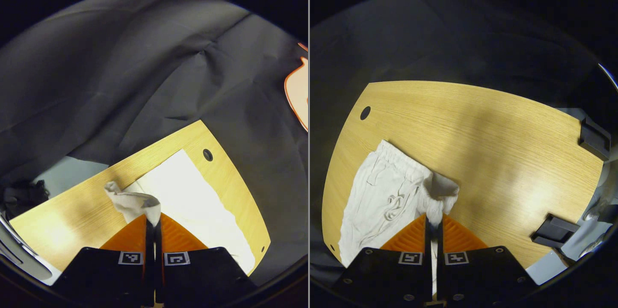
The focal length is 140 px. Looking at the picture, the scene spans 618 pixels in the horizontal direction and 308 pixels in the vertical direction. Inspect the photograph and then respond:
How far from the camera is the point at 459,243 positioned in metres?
0.081

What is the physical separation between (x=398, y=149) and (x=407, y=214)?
15.1 cm

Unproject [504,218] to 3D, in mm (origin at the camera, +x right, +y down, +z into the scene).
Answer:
(69, 110, 186)

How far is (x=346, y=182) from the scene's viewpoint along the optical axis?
0.297m

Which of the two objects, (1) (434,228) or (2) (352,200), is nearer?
(1) (434,228)

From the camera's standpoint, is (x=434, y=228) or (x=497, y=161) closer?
(x=434, y=228)

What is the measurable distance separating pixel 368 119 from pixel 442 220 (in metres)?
0.407

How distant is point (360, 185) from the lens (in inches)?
10.41

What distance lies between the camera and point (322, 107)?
260 millimetres

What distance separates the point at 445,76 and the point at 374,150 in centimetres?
52.0

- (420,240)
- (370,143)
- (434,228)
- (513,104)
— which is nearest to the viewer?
(420,240)

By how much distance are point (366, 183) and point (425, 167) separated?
17.5 centimetres

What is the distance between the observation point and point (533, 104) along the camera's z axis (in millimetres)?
225

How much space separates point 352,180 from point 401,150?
20.7 cm

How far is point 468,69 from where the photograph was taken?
56.3cm

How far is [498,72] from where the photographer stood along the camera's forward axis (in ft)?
1.935

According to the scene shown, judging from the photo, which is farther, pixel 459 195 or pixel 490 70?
pixel 490 70

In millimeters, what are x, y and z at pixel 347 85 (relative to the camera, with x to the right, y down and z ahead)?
(-423, -318, 318)

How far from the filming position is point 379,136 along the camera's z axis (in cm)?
30.2

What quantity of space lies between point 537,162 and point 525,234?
0.129 m

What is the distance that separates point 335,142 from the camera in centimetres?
37.3

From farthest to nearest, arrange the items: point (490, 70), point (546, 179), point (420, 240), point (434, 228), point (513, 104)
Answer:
point (490, 70)
point (513, 104)
point (546, 179)
point (434, 228)
point (420, 240)

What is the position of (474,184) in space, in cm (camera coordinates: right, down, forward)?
(1.8, 5.5, 21.4)
